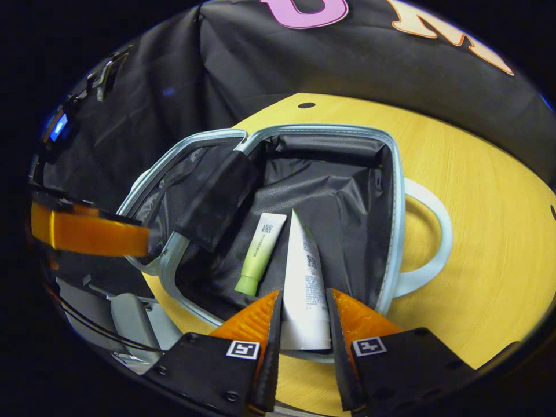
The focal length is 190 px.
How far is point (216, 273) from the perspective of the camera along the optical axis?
240 mm

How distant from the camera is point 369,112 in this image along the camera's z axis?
425mm

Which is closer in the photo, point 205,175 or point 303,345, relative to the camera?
point 303,345

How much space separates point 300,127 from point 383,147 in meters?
0.14

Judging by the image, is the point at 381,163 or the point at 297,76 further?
the point at 297,76

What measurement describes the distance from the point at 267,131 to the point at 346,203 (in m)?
0.20

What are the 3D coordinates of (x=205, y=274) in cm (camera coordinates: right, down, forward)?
(-10.5, 10.3, 23.5)

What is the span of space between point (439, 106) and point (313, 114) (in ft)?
1.28

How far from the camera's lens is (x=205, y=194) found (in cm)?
23.6

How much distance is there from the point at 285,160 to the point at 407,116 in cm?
40.9

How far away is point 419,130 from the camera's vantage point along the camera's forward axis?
33.4cm

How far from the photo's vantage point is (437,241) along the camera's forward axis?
0.606ft

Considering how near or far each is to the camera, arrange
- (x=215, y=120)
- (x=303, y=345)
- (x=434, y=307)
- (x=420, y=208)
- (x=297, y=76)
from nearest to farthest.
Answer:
(x=303, y=345) < (x=434, y=307) < (x=420, y=208) < (x=297, y=76) < (x=215, y=120)

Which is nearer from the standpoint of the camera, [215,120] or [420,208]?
[420,208]

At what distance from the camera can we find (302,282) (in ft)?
0.43

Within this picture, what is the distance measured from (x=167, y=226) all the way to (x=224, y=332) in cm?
22.0

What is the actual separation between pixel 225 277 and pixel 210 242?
0.06 meters

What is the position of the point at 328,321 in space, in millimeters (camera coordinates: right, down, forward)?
(30, 86, 99)

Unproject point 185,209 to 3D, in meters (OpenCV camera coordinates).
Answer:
(-0.122, 0.001, 0.224)

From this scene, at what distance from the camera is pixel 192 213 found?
0.22 metres

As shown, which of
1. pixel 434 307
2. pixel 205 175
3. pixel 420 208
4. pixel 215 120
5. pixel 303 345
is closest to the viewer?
pixel 303 345

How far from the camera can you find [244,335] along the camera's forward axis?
76 mm

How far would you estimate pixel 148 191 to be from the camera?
0.31 metres
